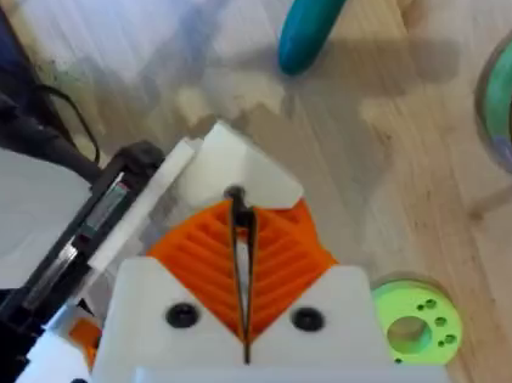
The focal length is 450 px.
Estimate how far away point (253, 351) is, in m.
0.119
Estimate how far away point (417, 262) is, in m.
0.386
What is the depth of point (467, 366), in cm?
41.1
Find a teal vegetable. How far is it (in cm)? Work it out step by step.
Pixel: (313, 22)
Edges: (287, 15), (327, 35)
Size in the image = √((327 - 287)² + (35 - 15)²) = 45 px
Physical size ≈ 3.2 cm
Distance from the camera = focal length × physical size / size in the image = 450 × 3.2 / 45 = 32.0 cm
